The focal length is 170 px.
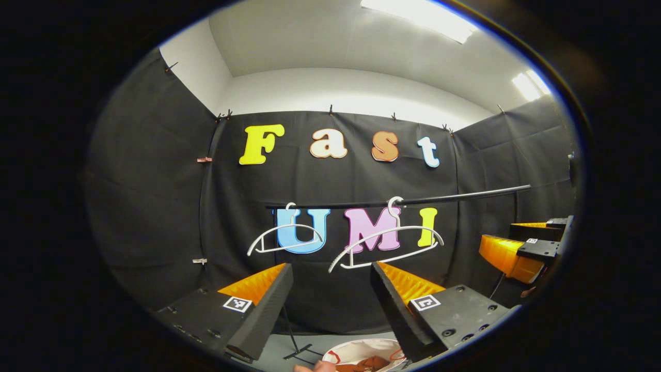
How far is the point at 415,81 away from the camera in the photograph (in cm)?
170.8

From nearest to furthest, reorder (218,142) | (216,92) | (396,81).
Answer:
(218,142) → (216,92) → (396,81)

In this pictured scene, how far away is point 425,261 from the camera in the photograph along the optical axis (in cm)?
93.4

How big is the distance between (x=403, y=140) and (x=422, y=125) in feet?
1.121

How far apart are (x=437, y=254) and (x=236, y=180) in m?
1.518

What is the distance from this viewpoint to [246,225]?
89.1cm

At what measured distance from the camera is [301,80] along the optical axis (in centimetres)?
164.9

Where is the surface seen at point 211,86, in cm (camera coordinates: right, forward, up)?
(-143.1, 122.1, 139.0)

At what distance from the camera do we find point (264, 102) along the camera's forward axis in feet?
5.097

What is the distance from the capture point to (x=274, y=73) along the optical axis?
1645mm

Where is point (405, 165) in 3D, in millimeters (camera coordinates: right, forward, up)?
(531, 1080, 184)

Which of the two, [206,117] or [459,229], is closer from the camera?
[206,117]

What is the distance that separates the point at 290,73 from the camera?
1.658m

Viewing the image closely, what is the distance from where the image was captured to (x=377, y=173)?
1046 millimetres

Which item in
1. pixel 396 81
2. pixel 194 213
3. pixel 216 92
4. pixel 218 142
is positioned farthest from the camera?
pixel 396 81

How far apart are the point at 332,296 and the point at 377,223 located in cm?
58.4

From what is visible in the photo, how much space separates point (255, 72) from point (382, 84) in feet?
5.958

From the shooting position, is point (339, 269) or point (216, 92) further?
point (216, 92)

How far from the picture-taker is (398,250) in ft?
2.993

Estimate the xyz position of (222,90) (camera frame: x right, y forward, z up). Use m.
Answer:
(-1.444, 1.472, 1.473)

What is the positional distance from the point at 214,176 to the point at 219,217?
0.309 meters

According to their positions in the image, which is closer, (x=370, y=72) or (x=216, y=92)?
(x=216, y=92)

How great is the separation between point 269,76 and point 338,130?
162.4cm
